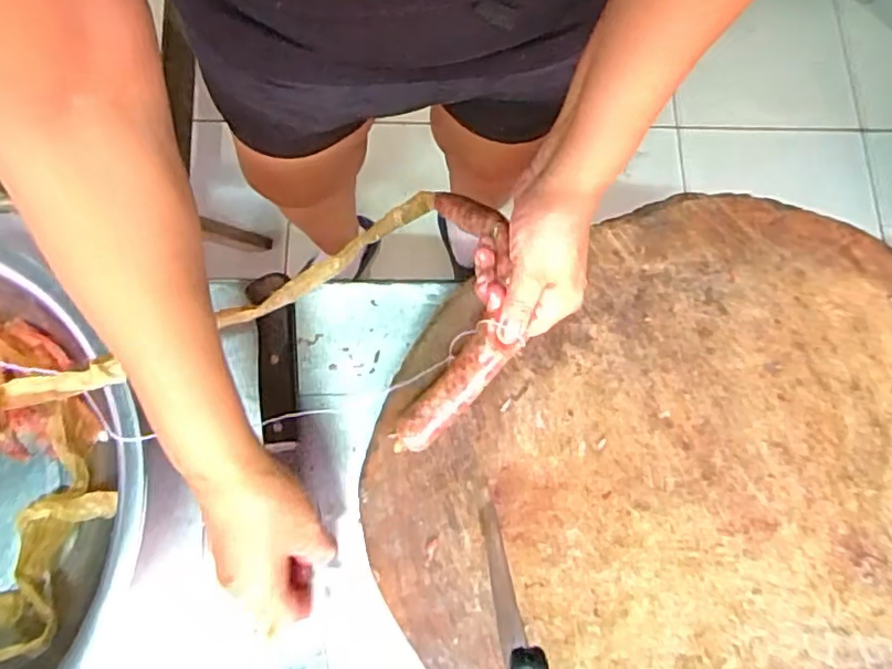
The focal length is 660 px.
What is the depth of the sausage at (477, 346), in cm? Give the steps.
Edge pixels: (466, 196), (420, 451)
Real span ≈ 18.7 cm
Span in the image = √((466 - 420)² + (451 - 196)²) = 259 px
Depth = focal length · real span / span in the image = 660 · 18.7 / 259 = 47.7 cm
